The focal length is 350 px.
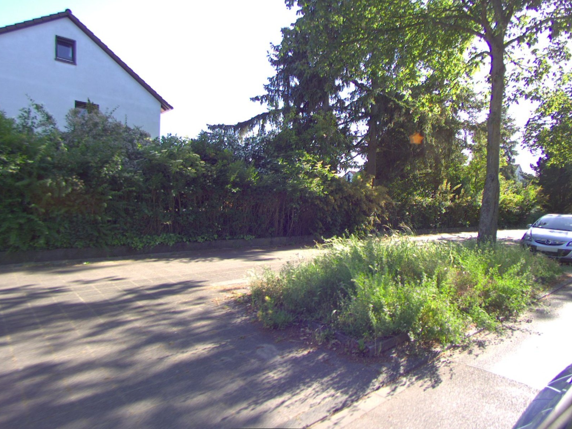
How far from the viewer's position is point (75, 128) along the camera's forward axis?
29.7 feet

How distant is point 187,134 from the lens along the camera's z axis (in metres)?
9.02

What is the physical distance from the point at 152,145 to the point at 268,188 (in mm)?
3655

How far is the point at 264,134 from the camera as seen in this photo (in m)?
12.2

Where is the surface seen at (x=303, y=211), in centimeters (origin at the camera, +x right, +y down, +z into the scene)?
(59, -11, 1229)

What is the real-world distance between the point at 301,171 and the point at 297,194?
28.4 inches

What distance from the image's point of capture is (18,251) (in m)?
6.83

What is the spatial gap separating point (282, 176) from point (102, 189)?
5.41m

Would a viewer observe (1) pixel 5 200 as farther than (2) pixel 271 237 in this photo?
No

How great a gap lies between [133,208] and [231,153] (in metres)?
3.45

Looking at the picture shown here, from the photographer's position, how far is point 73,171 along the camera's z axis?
294 inches

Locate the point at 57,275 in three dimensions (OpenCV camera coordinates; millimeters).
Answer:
(-4041, 1031, 6130)

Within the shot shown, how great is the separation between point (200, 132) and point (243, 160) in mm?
1596

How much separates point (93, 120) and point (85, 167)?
6.31ft

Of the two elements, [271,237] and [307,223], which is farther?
[307,223]

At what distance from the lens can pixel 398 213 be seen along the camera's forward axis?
1738 centimetres

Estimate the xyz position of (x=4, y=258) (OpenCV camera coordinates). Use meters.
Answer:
(-5.51, 0.83, 6.74)

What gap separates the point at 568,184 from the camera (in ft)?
137

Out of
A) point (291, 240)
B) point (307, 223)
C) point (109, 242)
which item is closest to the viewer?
point (109, 242)

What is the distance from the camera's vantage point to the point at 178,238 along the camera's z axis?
364 inches

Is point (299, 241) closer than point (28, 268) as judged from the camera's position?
No

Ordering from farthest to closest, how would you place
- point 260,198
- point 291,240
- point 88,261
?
1. point 291,240
2. point 260,198
3. point 88,261

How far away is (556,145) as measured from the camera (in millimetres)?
24608
